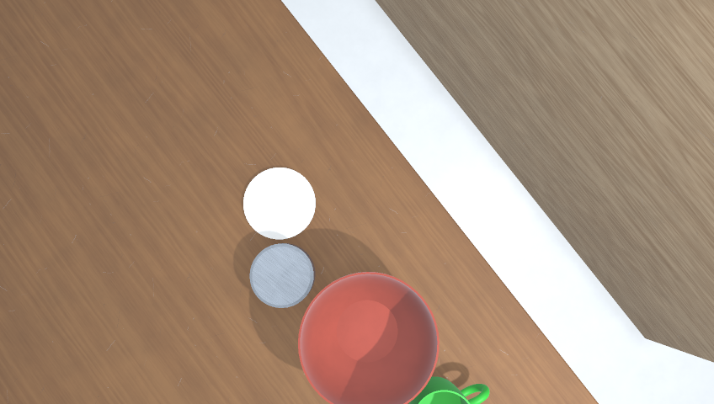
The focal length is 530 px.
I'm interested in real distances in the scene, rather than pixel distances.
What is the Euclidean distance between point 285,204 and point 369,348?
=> approx. 0.23 m
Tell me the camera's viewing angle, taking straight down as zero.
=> approx. 4 degrees
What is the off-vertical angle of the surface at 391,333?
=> approx. 90 degrees
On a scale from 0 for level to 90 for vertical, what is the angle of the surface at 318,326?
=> approx. 54 degrees
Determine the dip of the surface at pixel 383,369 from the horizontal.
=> approx. 45 degrees
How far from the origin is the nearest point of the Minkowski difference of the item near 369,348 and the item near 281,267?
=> approx. 0.02 m
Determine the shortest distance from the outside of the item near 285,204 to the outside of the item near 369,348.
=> approx. 0.09 m
